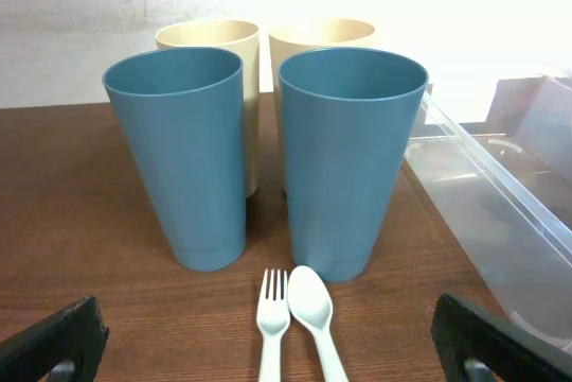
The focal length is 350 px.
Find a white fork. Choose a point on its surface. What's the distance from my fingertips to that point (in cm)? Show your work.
Where the fingertips would meet: pixel (269, 313), depth: about 9.5 cm
White fork: pixel (272, 307), depth: about 26.7 cm
Ahead = object depth - fingertip depth = 26.7 - 9.5 = 17.2 cm
Right of the fingertips: about 0.1 cm
Down from the fingertips: about 5.6 cm
Straight-line distance = sqrt(ahead^2 + right^2 + down^2) = sqrt(17.2^2 + 0.1^2 + 5.6^2) = 18.1 cm
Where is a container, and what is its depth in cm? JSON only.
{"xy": [500, 210], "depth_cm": 23.4}
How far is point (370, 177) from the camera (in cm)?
21.3
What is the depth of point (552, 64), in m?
0.377
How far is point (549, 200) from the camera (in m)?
0.361
